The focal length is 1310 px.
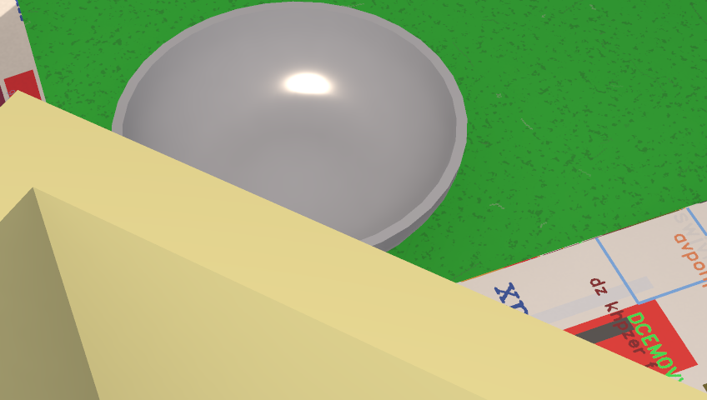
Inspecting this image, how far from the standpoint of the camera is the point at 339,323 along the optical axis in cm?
15.3

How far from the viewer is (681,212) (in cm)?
36.5

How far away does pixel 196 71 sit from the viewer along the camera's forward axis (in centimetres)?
39.5

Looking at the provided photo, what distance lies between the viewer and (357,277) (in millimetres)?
157

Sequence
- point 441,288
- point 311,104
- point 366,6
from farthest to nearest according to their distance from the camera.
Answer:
point 366,6 > point 311,104 > point 441,288

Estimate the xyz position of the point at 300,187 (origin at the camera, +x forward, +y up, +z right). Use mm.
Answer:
(383, 4, -15)

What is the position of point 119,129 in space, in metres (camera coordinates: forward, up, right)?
(0.366, 0.020, -0.065)

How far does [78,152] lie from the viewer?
6.73 inches

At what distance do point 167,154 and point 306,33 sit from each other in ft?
0.19

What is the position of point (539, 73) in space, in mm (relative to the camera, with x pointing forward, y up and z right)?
(417, 40, 59)

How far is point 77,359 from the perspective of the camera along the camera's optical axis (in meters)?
0.20

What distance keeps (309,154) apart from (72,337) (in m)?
0.20

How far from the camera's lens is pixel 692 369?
1.093ft

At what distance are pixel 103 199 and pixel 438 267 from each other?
8.34 inches

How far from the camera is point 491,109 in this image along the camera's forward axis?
1.338 feet

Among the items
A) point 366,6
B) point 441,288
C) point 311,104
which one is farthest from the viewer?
point 366,6

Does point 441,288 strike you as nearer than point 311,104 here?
Yes

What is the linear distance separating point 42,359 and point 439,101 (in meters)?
0.21

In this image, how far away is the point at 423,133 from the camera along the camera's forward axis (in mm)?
385

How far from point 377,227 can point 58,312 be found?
191 millimetres

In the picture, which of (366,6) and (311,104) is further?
(366,6)

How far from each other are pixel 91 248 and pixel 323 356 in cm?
3.5
